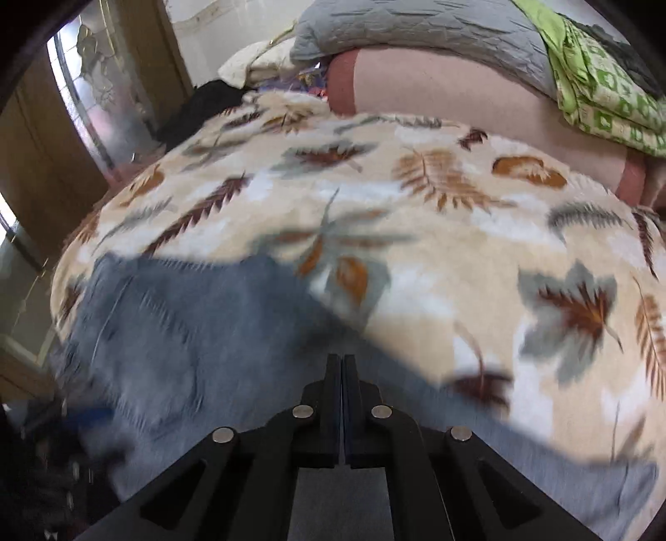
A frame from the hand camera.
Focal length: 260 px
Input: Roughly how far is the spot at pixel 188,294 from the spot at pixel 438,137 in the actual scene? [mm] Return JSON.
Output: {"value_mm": 440}
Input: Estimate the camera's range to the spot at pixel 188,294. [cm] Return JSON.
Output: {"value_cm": 19.7}
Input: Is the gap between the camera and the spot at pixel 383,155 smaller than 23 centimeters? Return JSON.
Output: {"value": false}
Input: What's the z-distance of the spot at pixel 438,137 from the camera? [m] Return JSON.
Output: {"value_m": 0.358}
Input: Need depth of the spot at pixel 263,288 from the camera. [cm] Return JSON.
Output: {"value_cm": 18.7}
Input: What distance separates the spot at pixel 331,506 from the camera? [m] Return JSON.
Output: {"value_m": 0.112}
